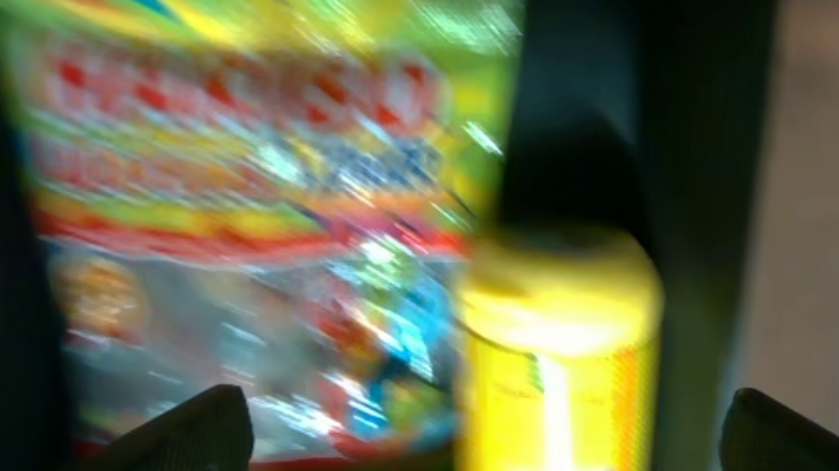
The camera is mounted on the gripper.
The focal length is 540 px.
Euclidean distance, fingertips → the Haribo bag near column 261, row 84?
10.3 cm
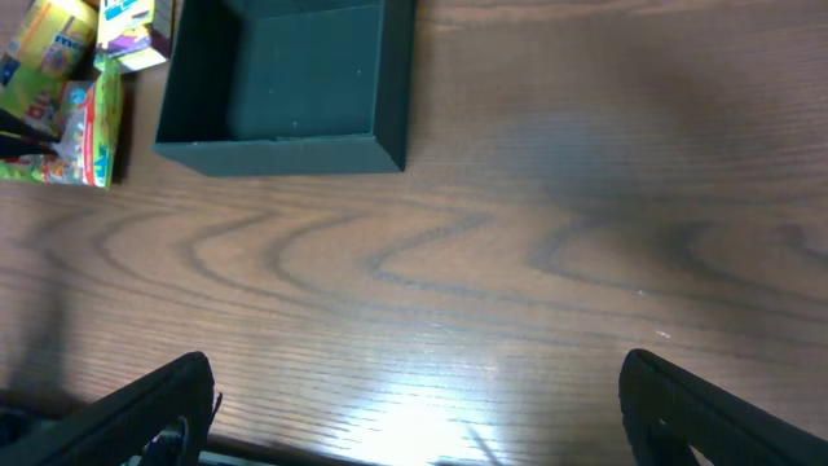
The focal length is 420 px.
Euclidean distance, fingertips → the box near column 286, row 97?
38.4 cm
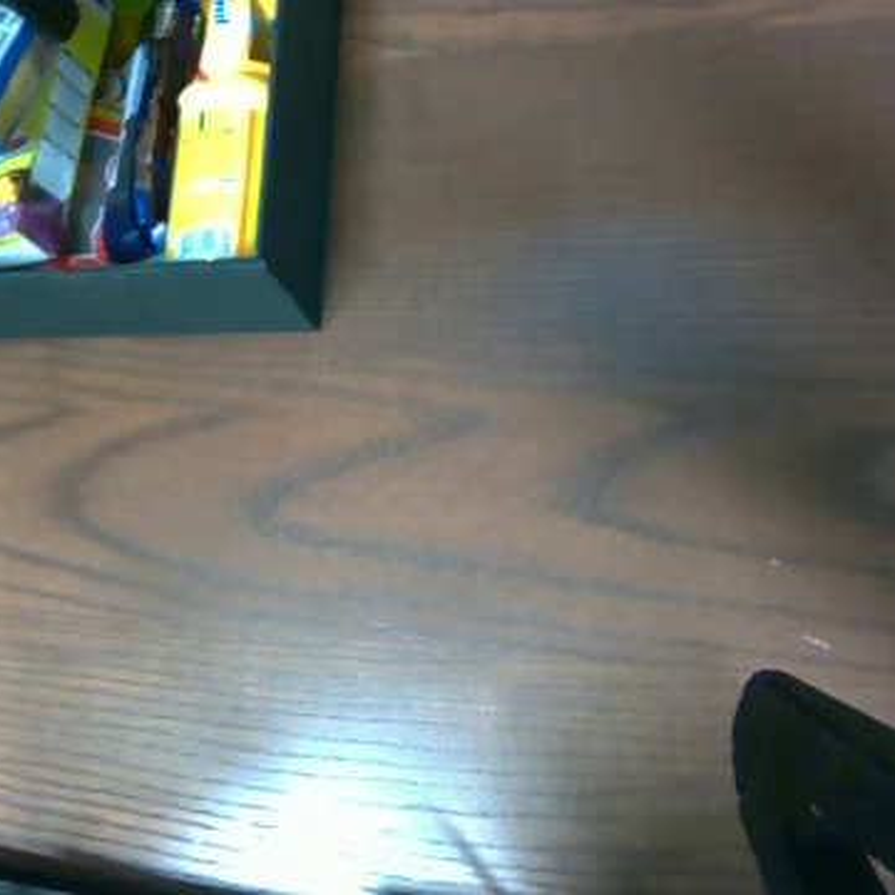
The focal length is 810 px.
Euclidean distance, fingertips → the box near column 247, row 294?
26.4 cm
